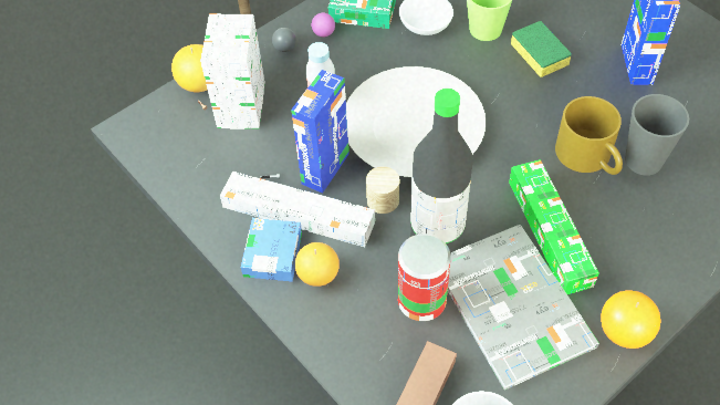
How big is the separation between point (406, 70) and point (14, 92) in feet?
4.178

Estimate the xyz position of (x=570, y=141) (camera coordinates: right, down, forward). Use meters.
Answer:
(0.307, -0.090, 1.313)

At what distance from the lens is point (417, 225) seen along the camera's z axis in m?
1.229

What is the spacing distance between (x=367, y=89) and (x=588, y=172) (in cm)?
36.7

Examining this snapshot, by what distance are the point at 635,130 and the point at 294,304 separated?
0.539 meters

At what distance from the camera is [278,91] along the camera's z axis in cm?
146.0

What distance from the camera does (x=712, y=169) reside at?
1.348 m

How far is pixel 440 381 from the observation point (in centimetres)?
114.4

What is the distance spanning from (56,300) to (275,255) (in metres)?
0.895

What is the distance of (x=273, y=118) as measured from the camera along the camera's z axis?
142.8 centimetres

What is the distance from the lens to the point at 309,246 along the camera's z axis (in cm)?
123.2

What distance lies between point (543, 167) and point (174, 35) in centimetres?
138.5

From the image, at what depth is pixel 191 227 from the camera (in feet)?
4.319

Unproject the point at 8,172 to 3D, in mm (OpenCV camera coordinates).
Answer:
(-832, -72, 2158)

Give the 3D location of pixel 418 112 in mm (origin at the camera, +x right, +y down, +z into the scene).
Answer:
(92, -142, 1422)

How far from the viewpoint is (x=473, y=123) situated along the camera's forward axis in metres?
1.391

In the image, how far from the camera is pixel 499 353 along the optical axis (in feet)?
3.853
